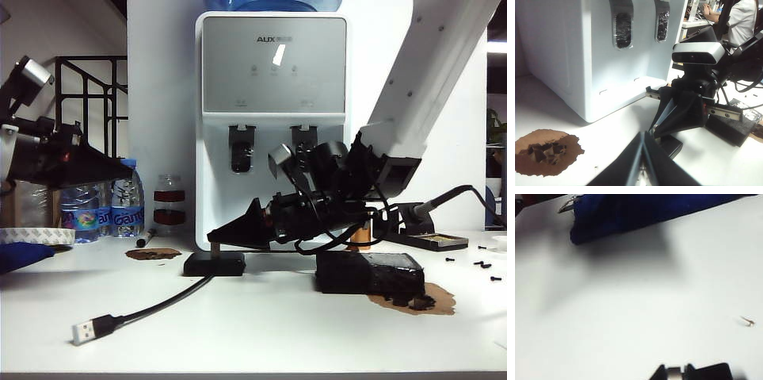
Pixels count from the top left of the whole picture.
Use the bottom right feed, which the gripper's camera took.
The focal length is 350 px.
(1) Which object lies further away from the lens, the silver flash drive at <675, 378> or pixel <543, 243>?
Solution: pixel <543, 243>
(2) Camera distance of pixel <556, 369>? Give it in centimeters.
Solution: about 22.4 cm
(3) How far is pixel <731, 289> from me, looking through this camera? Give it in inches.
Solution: about 9.1 in
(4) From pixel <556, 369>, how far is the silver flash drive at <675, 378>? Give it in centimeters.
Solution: about 13.6 cm
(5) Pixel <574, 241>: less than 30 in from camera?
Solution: yes
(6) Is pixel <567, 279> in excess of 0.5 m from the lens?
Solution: no
